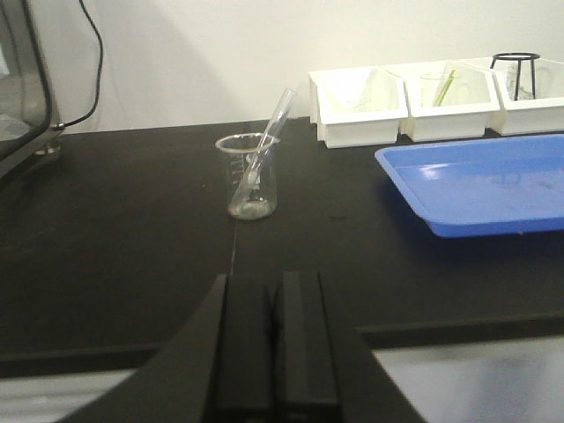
From the viewpoint of this photo, point x=352, y=259 is 46.4 centimeters away.
The camera is separated from point x=77, y=315 by 41.1 centimeters.
The depth of point x=319, y=280 is 11.1 centimeters.
The z-distance from the camera to point x=419, y=321 is 37.4 centimeters.
Comparing how far point x=333, y=215 and point x=218, y=34 are from the camera, the nearer is point x=333, y=215.
